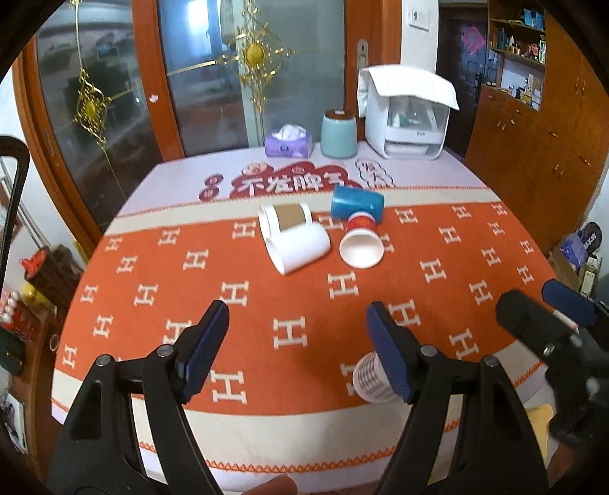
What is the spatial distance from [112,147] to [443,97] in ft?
4.115

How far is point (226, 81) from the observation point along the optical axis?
62.2 centimetres

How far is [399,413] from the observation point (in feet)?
0.717

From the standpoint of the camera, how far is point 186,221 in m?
0.493

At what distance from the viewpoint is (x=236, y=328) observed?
32.0 centimetres

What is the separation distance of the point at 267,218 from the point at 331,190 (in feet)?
0.756

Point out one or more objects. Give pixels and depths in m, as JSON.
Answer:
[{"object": "cup", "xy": [370, 383], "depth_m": 0.213}]

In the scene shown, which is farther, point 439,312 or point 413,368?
point 439,312

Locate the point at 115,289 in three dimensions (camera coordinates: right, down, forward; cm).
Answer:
(-37.2, 10.0, 35.9)

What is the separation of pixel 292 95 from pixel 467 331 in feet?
2.695

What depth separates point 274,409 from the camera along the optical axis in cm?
23.7

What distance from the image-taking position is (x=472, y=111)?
2028 mm

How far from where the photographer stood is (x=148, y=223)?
49.8 cm

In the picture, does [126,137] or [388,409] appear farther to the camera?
[126,137]

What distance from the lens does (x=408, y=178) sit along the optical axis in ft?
1.977

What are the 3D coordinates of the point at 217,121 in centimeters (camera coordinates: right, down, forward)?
(-29.0, -42.1, 72.3)

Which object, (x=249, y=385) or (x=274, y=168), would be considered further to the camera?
(x=274, y=168)

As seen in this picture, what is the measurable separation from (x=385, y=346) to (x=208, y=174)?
688 millimetres
